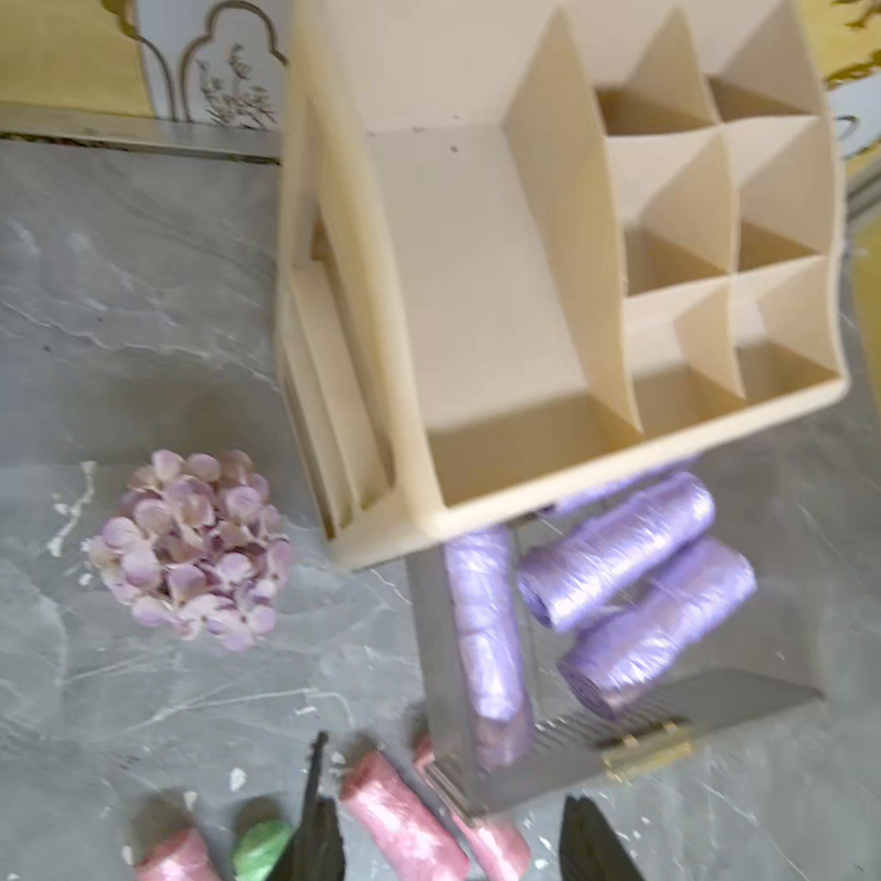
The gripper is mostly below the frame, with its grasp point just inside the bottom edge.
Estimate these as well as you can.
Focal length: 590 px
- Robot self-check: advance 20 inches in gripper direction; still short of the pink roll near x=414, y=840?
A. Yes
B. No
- B. No
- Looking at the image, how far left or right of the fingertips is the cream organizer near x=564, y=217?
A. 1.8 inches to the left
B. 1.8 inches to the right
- B. 1.8 inches to the right
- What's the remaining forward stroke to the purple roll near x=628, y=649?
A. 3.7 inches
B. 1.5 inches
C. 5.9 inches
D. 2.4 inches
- C. 5.9 inches
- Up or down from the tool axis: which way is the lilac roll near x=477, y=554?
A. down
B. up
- A. down
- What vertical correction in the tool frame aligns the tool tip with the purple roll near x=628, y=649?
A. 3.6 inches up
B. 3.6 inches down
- B. 3.6 inches down
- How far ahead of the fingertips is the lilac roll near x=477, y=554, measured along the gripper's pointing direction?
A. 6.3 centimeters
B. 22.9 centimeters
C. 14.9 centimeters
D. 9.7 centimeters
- C. 14.9 centimeters
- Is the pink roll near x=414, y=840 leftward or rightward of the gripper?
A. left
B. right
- A. left
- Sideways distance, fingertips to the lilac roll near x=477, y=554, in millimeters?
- 14 millimeters to the right.
